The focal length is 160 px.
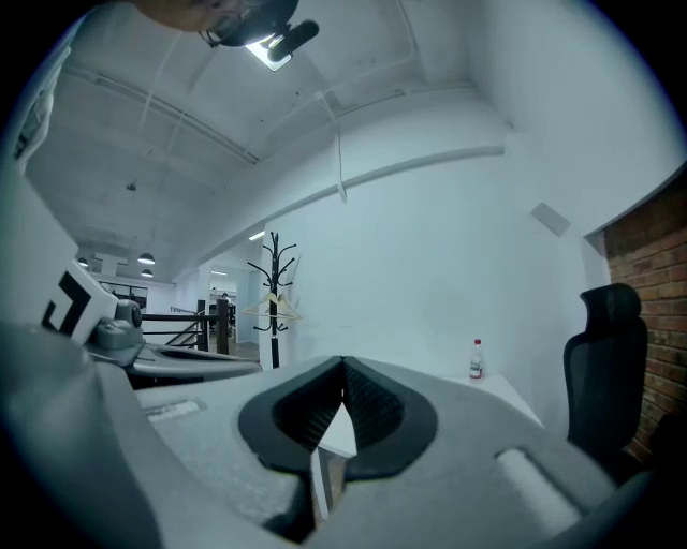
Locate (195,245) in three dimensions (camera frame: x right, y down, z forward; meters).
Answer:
(-3.988, -0.731, 3.481)

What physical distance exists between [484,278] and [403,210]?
2.188 feet

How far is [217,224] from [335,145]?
279.8 centimetres

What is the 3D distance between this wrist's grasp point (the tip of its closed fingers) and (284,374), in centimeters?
3.9

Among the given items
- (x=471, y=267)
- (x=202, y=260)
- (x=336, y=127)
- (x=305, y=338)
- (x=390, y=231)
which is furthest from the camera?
(x=202, y=260)

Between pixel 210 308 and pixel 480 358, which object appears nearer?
pixel 480 358

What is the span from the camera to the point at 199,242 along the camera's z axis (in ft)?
10.836

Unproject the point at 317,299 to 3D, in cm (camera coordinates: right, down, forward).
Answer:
(-20.7, 22.1, 126.9)

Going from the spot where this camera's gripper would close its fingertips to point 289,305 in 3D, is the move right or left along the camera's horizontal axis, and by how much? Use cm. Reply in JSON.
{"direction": "left", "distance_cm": 39.3}

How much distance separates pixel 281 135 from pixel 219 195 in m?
2.432

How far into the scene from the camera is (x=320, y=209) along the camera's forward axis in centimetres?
142.7

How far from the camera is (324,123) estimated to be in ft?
5.333

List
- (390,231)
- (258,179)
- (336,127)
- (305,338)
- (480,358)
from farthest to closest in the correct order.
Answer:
(258,179) > (336,127) > (305,338) > (390,231) > (480,358)

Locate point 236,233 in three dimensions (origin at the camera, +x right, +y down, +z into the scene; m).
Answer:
(-1.577, -0.575, 2.125)

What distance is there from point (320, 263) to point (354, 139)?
4.072 feet

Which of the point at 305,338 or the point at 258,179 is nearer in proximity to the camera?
the point at 305,338

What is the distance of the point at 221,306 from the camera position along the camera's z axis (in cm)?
229.8

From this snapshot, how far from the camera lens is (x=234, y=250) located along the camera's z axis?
14.026 feet

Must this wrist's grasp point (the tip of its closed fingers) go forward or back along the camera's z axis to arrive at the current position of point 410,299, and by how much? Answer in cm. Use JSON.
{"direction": "forward", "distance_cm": 81.9}

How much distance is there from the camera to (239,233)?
2084 mm

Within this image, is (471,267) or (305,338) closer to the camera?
(471,267)

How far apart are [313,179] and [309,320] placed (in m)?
1.322

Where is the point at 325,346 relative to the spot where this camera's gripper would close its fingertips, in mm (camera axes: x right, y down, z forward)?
(-123, 510, 1042)

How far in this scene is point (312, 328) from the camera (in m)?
1.239

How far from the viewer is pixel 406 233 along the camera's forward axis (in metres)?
1.008

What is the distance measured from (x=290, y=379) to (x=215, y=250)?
361.0cm

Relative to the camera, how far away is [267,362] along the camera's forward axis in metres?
1.438
